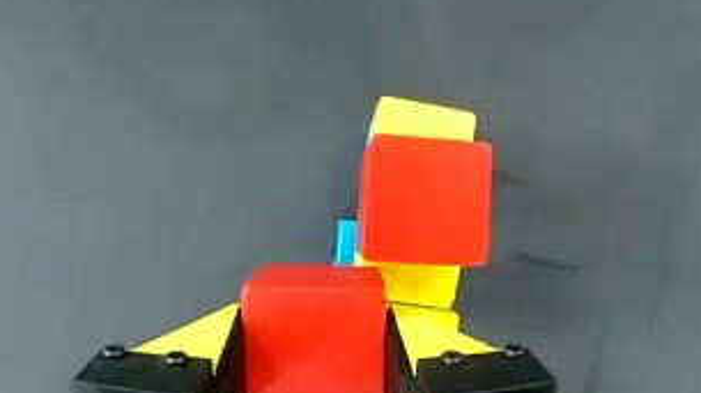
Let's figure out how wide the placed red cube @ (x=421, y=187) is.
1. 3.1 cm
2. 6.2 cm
1
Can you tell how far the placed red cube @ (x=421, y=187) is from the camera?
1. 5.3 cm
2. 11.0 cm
2
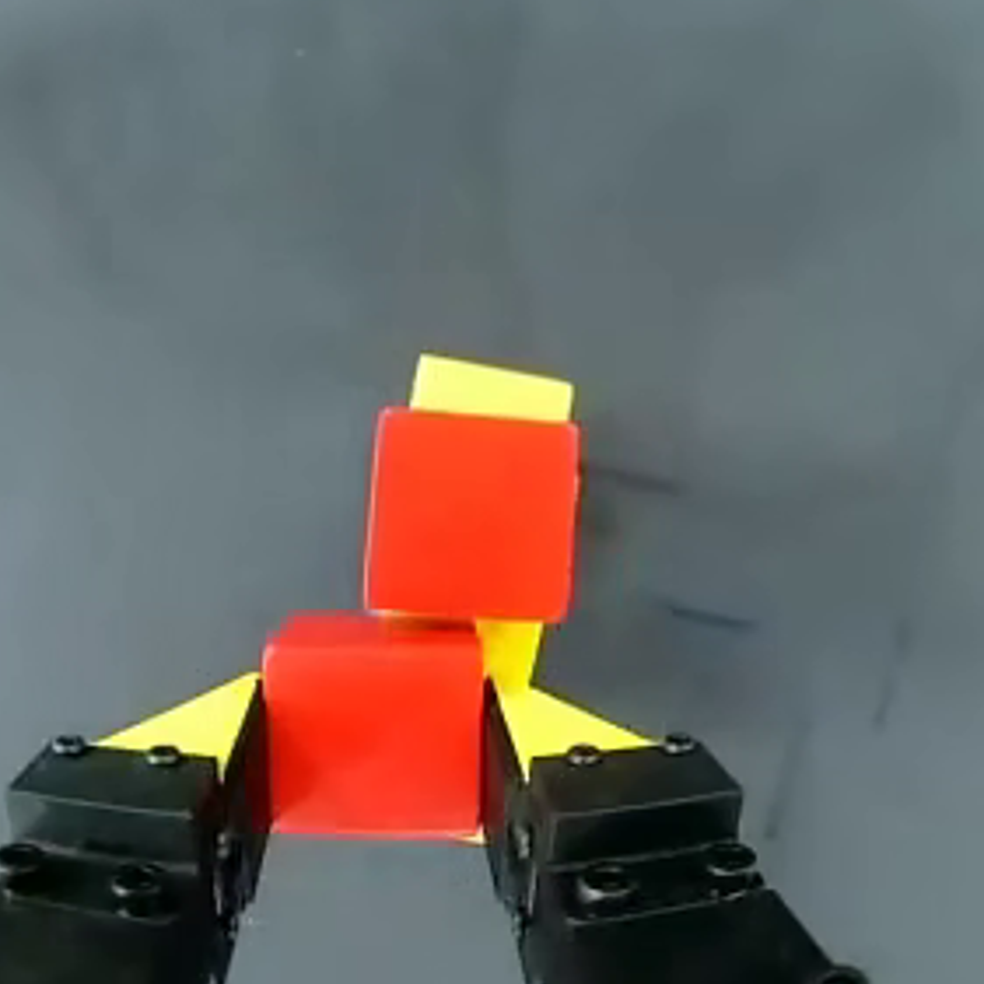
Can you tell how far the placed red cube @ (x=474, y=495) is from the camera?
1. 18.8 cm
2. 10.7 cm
2
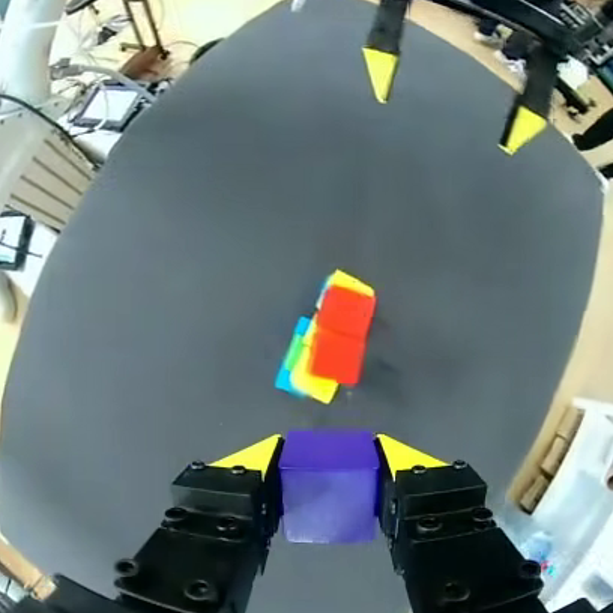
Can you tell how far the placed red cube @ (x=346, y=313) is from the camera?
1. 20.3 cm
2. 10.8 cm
1
